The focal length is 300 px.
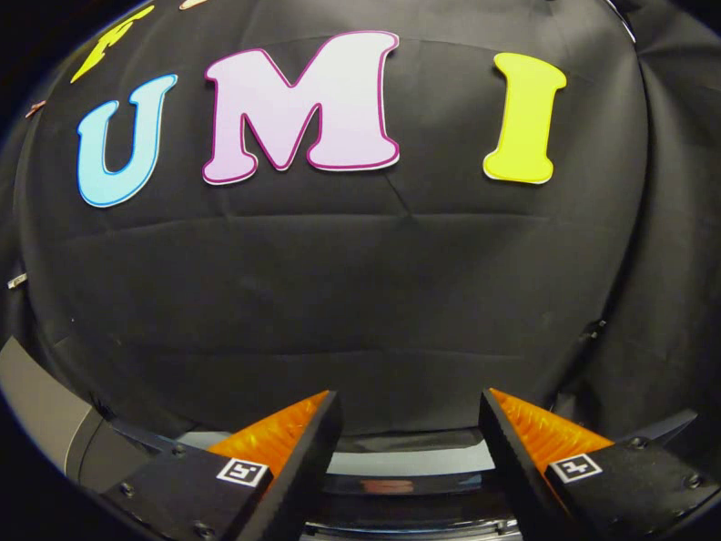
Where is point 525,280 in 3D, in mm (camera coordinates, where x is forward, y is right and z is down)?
(521, 322, 22)

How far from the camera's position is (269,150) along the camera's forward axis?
1.463 feet

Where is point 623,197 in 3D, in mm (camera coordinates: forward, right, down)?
(432, 545, -191)

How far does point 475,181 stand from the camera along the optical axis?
1.495ft

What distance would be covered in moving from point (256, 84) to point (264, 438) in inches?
21.72

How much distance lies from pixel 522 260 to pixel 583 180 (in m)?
0.231

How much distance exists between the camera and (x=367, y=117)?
0.422m

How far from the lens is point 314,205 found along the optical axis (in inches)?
19.01

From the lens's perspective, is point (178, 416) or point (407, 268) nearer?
point (407, 268)

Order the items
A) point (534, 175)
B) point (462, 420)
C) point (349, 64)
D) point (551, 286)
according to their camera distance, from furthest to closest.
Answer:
1. point (462, 420)
2. point (551, 286)
3. point (534, 175)
4. point (349, 64)

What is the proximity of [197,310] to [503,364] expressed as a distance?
27.26 inches

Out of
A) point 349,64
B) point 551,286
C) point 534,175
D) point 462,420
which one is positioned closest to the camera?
point 349,64

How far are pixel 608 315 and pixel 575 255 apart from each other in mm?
243

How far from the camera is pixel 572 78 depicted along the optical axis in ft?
1.135

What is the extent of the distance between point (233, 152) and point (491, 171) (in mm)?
444

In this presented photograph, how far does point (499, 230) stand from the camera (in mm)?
487

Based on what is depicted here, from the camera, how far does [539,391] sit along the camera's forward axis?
0.628 meters

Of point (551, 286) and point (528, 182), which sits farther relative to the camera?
point (551, 286)

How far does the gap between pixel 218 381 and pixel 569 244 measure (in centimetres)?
85.5

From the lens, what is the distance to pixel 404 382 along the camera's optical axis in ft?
1.980

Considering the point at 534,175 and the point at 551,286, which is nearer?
the point at 534,175

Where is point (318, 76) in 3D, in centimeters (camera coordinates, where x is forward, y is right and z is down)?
(39.1, -8.7, -36.4)

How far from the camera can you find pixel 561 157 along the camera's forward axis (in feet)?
1.383
